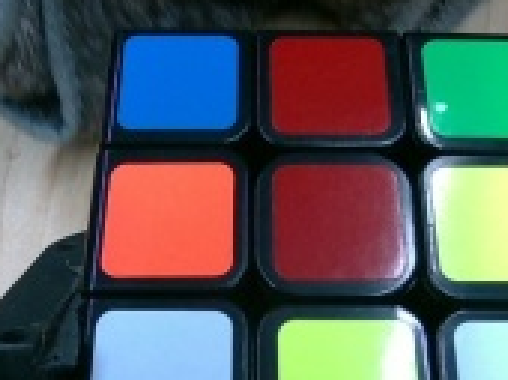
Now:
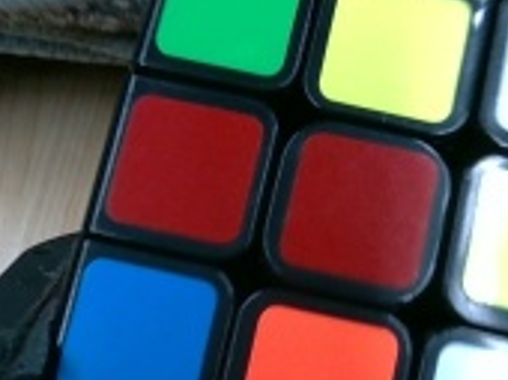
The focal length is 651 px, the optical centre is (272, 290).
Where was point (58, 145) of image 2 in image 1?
hidden
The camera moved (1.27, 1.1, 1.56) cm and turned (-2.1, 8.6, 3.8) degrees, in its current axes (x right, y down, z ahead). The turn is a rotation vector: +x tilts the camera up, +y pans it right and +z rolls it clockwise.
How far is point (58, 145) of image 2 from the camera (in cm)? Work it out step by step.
Match in image 1: hidden, so can't triangulate
Estimated depth ≈ 14.4 cm
